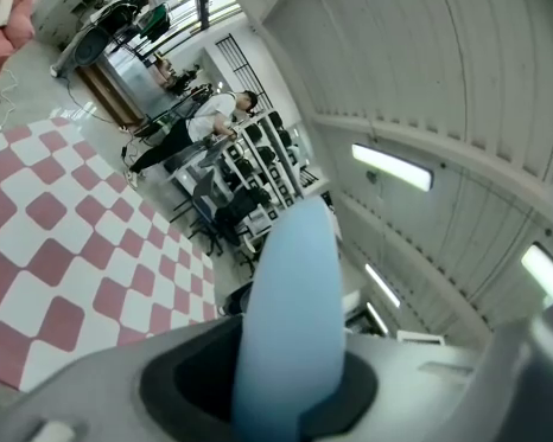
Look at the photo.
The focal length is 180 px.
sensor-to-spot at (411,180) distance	1.74 meters.
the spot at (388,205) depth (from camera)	3.09 meters.
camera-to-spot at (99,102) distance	1.50 meters.
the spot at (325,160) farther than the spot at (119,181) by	3.61 meters.
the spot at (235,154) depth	2.86 meters.
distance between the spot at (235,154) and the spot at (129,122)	1.75 meters.
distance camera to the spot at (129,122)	1.94 meters.
